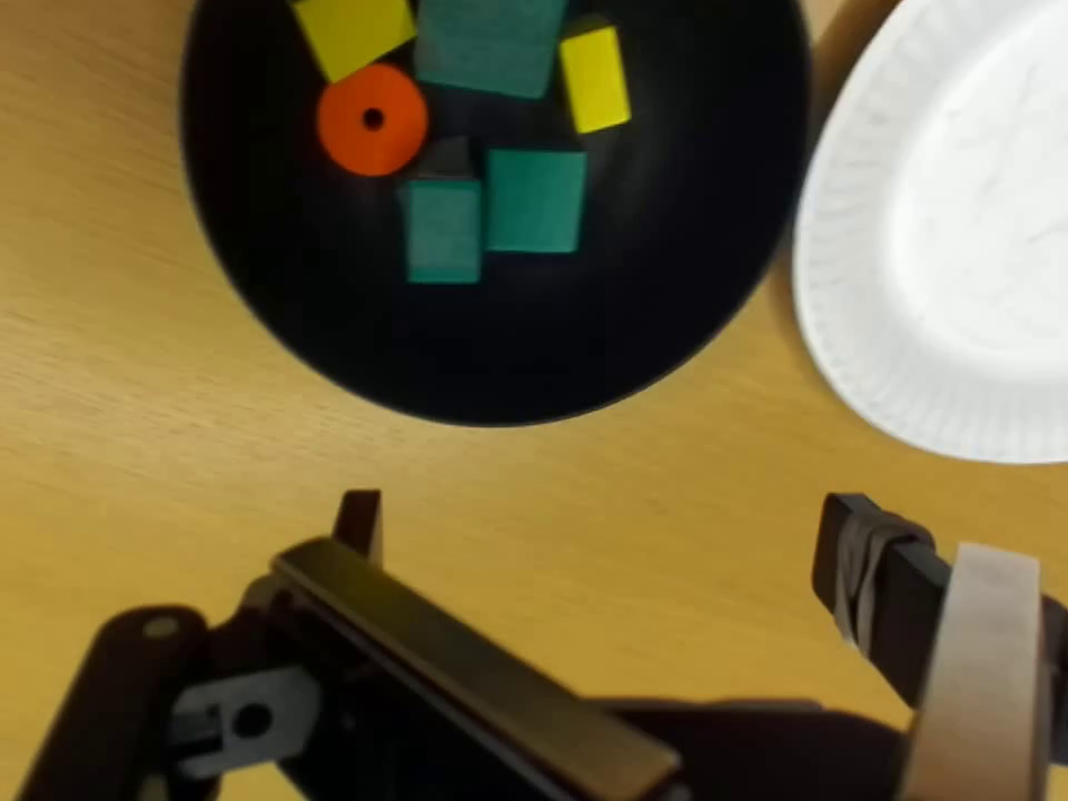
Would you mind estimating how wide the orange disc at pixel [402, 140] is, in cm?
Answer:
approximately 3.7 cm
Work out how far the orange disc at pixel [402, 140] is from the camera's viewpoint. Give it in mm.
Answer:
approximately 270 mm
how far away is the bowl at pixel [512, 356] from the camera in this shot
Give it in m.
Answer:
approximately 0.292 m
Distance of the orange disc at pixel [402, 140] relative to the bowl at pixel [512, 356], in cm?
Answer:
approximately 8.3 cm
